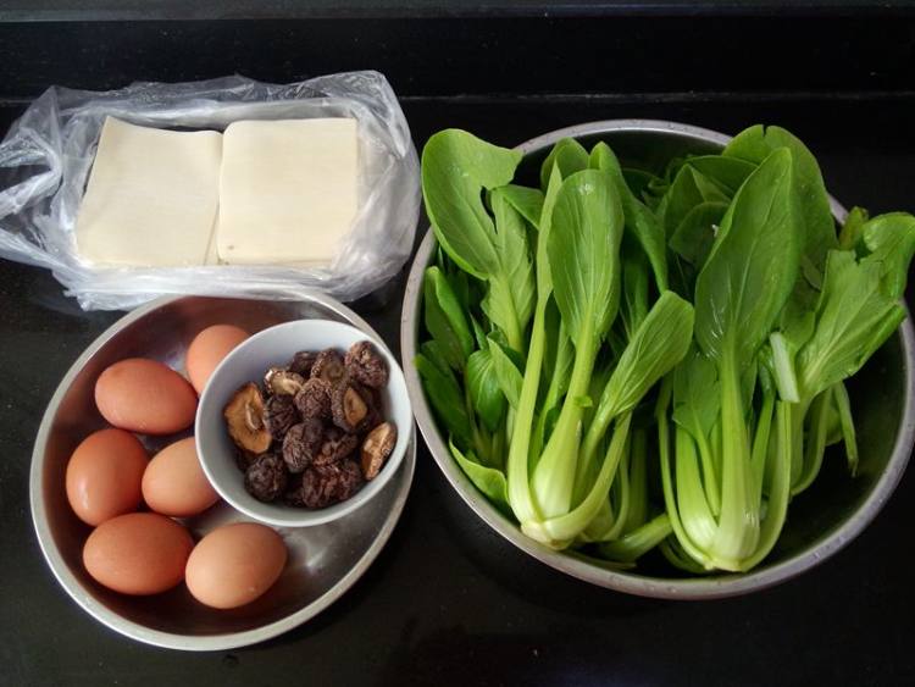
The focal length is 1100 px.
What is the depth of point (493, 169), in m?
0.53
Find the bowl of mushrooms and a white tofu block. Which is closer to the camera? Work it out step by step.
Bowl of mushrooms: pixel (303, 422), depth ≈ 57.5 cm
White tofu block: pixel (150, 197), depth ≈ 65.6 cm
Depths: 57.5 < 65.6
Answer: bowl of mushrooms
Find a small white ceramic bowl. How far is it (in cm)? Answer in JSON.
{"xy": [253, 371], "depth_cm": 59.8}
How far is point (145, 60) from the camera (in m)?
0.70
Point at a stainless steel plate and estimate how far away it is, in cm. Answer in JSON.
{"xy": [177, 607], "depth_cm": 55.9}
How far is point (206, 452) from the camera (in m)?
0.56
